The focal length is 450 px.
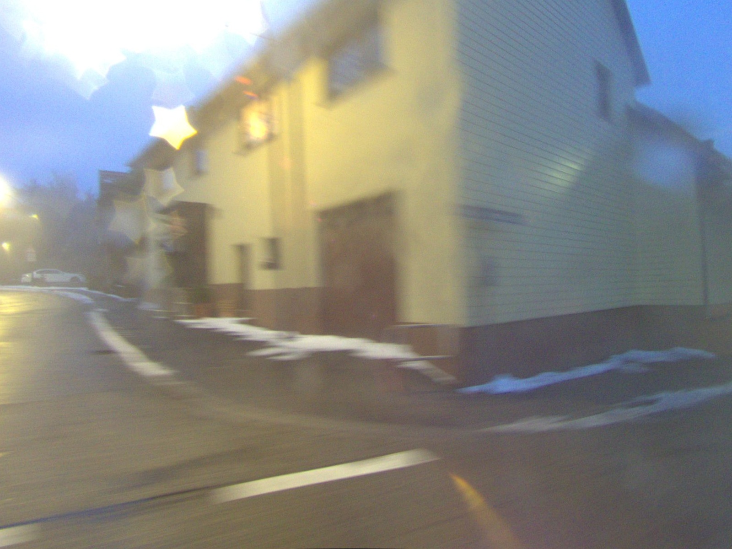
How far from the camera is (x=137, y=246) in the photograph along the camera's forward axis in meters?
21.3

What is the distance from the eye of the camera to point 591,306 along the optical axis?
9.33m

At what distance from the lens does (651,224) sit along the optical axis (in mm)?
10913

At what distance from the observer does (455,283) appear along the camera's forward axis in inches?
249

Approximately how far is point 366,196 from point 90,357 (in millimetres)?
5656

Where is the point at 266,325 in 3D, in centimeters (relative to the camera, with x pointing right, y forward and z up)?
(-229, 1026, -112)

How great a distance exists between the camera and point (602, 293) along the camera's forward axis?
32.2 feet

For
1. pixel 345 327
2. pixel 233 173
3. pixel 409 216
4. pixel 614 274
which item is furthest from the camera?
pixel 233 173

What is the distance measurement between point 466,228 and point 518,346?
7.52 ft

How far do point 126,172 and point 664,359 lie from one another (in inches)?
975

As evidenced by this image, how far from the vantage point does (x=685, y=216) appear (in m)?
10.4

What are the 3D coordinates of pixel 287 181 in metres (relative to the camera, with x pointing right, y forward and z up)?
(-1.68, 9.61, 1.91)

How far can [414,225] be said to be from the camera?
6894 millimetres

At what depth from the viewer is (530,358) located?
7.60 metres

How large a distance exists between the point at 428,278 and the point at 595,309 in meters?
4.89

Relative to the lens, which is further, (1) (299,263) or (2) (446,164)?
(1) (299,263)

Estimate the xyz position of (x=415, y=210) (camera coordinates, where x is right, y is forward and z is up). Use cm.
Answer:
(75, 686, 93)

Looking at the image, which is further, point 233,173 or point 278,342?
point 233,173

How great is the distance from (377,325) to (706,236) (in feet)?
28.6

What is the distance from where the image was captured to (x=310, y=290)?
9.01 m

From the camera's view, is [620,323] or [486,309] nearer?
[486,309]

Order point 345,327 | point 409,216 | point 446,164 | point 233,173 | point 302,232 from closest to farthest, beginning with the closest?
point 446,164, point 409,216, point 345,327, point 302,232, point 233,173

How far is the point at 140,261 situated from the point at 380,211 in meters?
17.3
